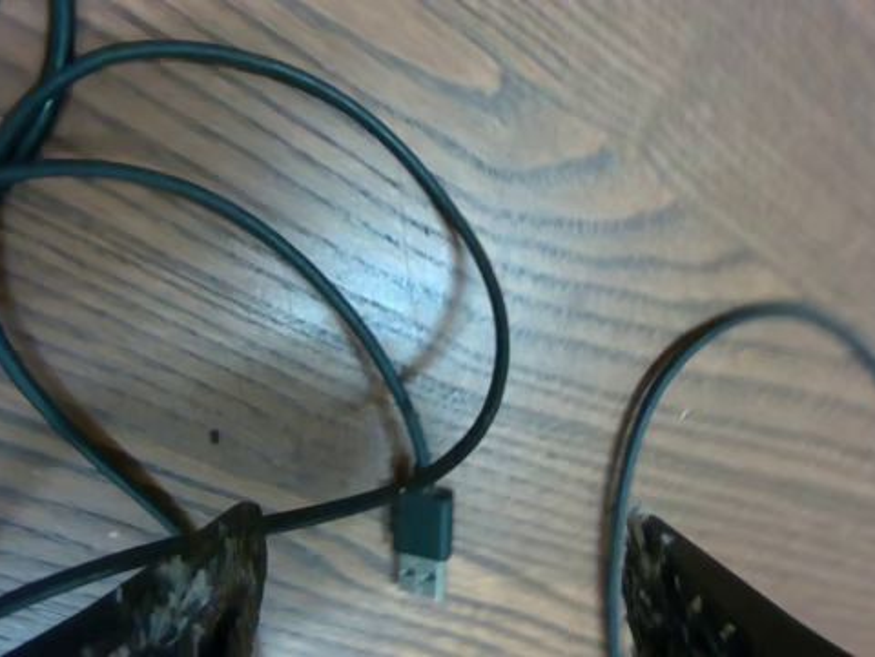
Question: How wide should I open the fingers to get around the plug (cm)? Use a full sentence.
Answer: The real-world width of the plug is close to 1.5 cm.

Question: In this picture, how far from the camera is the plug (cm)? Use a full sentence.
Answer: The image puts the plug at a depth of 15.0 cm.

